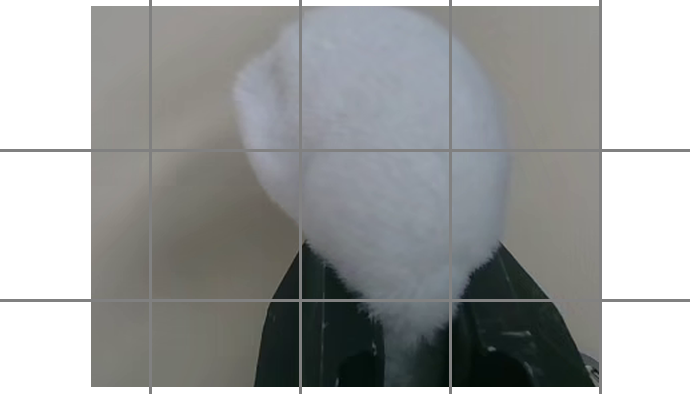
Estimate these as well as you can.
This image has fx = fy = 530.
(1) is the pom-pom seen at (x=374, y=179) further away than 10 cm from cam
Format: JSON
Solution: {"answer": false}
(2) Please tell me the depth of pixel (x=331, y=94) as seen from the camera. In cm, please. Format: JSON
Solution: {"answer_cm": 6.9}
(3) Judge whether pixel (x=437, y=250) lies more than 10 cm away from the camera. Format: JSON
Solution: {"answer": false}
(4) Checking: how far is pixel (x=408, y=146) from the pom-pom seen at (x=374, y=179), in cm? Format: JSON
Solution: {"answer_cm": 0.6}
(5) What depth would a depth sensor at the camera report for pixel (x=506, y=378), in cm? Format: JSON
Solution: {"answer_cm": 6.2}
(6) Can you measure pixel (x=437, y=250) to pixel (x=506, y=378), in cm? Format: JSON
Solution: {"answer_cm": 1.7}
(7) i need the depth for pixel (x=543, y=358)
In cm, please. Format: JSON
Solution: {"answer_cm": 6.2}
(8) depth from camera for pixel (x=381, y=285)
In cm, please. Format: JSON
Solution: {"answer_cm": 6.5}
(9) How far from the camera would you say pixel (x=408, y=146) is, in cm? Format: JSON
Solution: {"answer_cm": 6.5}
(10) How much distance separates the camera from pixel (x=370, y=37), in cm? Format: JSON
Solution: {"answer_cm": 7.3}
